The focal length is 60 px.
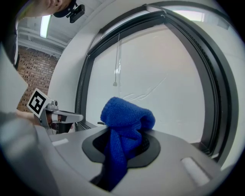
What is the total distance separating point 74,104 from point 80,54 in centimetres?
60.0

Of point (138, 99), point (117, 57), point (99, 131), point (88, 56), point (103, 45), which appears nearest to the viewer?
point (99, 131)

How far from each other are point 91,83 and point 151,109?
0.55 metres

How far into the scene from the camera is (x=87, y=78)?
0.54 meters

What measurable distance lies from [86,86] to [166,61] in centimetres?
65.8

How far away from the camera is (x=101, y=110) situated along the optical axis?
0.38 meters

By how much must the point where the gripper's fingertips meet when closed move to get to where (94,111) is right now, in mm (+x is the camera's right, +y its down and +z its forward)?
(-210, 63, 313)

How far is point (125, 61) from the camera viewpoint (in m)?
0.33

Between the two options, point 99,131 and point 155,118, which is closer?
point 99,131

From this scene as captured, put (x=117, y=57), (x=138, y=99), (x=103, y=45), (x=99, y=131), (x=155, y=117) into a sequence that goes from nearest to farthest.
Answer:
(x=99, y=131) < (x=155, y=117) < (x=138, y=99) < (x=117, y=57) < (x=103, y=45)

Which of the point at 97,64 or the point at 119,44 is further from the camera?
the point at 97,64

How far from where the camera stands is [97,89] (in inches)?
17.36

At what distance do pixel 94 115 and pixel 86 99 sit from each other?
0.688 feet

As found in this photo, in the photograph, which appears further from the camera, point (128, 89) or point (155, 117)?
point (128, 89)

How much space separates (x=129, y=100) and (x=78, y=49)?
870 mm

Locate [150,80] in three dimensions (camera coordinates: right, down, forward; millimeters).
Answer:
(120, -73, 233)

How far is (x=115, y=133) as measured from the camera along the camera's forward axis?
0.236 feet

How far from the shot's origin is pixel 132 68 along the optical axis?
290mm

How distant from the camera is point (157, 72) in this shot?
0.713ft

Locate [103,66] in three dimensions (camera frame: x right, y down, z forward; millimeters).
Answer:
(-168, -270, 457)

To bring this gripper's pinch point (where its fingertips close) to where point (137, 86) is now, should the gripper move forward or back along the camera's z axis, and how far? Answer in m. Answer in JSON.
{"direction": "forward", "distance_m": 0.154}

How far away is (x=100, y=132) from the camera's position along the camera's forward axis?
0.220 feet

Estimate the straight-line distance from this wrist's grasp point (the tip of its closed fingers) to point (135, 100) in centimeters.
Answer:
16.7

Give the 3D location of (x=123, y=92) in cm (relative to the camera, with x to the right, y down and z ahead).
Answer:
(0.7, -2.3, 29.8)

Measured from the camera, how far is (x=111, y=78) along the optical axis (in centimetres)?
36.6

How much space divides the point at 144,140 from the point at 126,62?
36.5cm

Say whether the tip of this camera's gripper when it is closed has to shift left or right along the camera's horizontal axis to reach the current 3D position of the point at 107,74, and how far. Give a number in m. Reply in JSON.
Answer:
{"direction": "left", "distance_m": 0.103}
